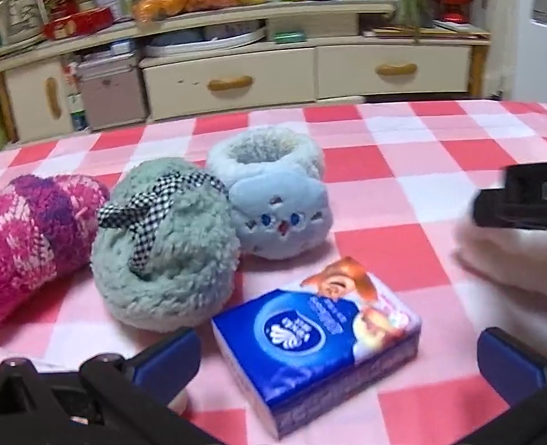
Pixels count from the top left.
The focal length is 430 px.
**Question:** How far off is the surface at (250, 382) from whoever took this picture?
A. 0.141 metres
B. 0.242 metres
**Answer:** A.

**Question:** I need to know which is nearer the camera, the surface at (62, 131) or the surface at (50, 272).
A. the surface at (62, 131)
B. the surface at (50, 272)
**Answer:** B.

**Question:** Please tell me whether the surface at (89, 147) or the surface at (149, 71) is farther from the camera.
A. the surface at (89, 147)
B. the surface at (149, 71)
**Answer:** B.

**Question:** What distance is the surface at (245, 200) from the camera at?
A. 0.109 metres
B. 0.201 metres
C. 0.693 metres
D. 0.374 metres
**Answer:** B.

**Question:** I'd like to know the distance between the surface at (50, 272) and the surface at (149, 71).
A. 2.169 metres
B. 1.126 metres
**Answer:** B.

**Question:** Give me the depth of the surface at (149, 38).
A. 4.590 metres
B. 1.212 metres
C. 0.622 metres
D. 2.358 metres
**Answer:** B.

